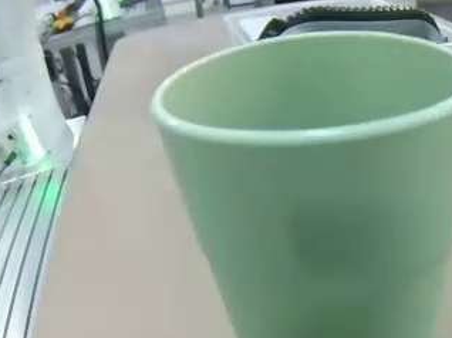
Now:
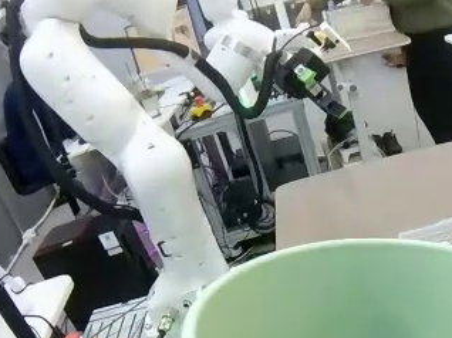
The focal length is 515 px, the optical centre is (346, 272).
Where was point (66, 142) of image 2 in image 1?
out of view
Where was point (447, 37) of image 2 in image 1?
out of view
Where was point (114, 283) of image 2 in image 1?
out of view
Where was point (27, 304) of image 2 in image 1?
out of view
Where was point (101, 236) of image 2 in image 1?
out of view
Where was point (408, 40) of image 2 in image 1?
out of view
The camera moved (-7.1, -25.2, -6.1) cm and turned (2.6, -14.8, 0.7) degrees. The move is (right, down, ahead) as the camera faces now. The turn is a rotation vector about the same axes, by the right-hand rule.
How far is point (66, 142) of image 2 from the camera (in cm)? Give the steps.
Match in image 1: out of view, so can't triangulate
Estimated depth ~ 235.8 cm
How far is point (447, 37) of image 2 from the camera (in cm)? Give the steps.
Match in image 1: out of view, so can't triangulate
Estimated depth ~ 195.7 cm
